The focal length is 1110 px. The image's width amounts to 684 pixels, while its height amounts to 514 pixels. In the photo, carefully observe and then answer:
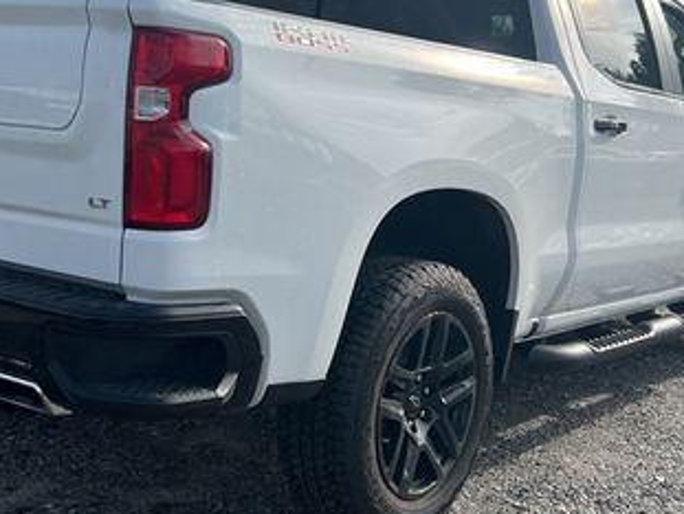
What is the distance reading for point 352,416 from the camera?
10.9ft

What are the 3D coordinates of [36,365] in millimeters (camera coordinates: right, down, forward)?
(-783, 279, 2808)

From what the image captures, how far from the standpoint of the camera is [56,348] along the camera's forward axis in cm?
278

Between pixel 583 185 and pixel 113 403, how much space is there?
2335 millimetres

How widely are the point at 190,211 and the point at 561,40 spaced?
217 centimetres

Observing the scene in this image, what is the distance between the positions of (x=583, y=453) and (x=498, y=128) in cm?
168

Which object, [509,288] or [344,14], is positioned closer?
[509,288]

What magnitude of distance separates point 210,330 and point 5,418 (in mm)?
2233

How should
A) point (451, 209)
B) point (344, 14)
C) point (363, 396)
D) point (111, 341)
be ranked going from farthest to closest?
point (344, 14) > point (451, 209) > point (363, 396) > point (111, 341)

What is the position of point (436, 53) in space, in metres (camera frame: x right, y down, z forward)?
(0.30, -0.65, 3.53)

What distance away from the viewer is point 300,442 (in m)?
3.39

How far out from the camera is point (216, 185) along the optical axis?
2778 mm

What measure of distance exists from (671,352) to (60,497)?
4.26 m

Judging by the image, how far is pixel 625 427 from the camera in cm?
523

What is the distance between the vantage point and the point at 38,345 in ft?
9.15

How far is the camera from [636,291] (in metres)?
5.05

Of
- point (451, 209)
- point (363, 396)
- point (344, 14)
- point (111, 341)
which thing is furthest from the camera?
point (344, 14)

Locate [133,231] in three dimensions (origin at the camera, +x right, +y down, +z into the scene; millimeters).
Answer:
(-519, -63, 2726)

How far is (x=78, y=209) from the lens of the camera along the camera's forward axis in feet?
9.22

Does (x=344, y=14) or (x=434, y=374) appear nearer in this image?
(x=434, y=374)

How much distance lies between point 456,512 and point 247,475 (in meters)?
0.79

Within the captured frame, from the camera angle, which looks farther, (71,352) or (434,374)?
(434,374)

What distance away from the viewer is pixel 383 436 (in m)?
3.61
